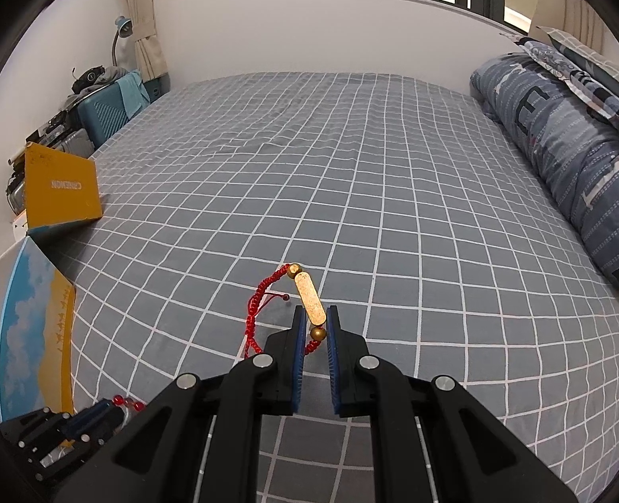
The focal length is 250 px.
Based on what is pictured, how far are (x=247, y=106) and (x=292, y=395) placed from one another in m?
0.818

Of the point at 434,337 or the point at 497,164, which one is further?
the point at 497,164

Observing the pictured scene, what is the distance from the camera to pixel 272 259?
0.876 feet

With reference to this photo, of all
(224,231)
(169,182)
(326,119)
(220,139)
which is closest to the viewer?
(224,231)

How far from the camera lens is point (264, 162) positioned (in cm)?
42.9

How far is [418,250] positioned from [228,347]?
228 mm

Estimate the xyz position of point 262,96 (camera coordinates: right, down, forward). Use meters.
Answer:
(-0.165, -0.526, 0.704)

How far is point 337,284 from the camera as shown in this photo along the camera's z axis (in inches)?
9.44

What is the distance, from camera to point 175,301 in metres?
0.229

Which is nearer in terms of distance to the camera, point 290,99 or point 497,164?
point 497,164

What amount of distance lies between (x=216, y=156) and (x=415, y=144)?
1.422 ft

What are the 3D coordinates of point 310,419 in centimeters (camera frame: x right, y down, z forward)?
(0.0, 12.7, 15.5)

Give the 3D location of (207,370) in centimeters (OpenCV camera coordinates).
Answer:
(-8.9, 10.2, 18.1)

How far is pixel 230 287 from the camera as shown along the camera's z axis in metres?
0.241

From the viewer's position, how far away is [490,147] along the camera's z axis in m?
0.489

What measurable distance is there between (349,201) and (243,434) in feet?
1.058

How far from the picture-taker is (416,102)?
0.620 metres

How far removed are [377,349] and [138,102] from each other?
134.5cm

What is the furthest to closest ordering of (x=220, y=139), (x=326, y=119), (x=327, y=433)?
(x=326, y=119) → (x=220, y=139) → (x=327, y=433)

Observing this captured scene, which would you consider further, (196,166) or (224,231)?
(196,166)

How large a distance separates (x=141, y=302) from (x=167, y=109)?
2.993 ft

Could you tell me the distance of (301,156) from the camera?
0.440 meters

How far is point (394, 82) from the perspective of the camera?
70.2 centimetres
